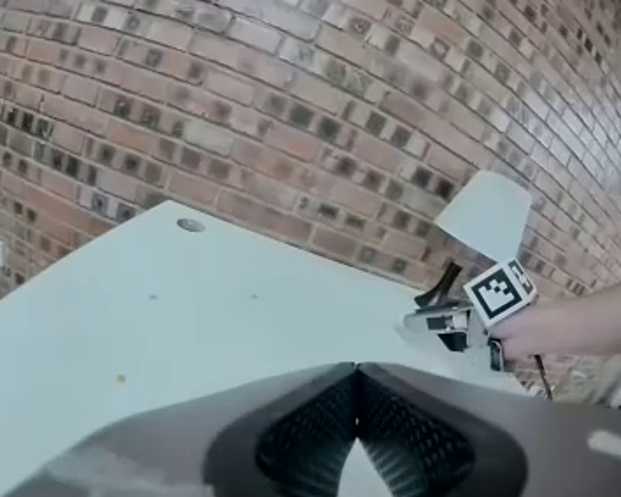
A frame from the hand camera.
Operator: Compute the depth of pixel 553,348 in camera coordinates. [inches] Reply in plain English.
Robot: Pixel 553,348 sits about 9.7 in away.
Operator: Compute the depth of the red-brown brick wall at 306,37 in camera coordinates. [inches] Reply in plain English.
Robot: The red-brown brick wall at 306,37 sits about 18.9 in away.
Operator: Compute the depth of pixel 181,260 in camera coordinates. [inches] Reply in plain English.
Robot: Pixel 181,260 sits about 16.1 in away.
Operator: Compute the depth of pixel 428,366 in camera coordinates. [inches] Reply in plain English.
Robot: Pixel 428,366 sits about 15.8 in away.
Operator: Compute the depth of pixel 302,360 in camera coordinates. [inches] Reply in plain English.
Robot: Pixel 302,360 sits about 12.7 in away.
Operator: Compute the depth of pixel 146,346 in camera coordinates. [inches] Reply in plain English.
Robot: Pixel 146,346 sits about 9.7 in away.
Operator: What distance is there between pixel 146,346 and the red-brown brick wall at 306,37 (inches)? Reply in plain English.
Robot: Roughly 24.4 in in a straight line.
